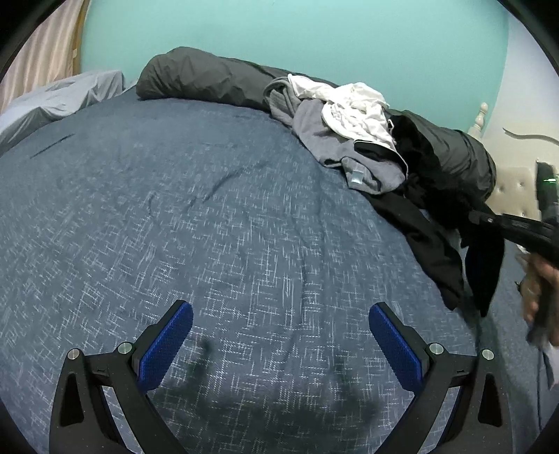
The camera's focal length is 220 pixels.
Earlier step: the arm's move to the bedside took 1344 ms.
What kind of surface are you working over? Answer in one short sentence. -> You are working over a bed with a dark blue-grey quilted cover.
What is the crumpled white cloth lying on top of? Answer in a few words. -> a grey garment
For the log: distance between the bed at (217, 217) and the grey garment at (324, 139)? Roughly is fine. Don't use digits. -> Four hundred eight millimetres.
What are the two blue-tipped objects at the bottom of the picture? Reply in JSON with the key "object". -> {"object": "gripper fingers"}
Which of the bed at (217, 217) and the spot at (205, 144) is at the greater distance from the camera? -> The spot at (205, 144).
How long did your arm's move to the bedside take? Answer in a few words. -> 1344 ms
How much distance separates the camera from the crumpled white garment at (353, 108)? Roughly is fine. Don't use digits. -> Five hundred twenty-six millimetres.
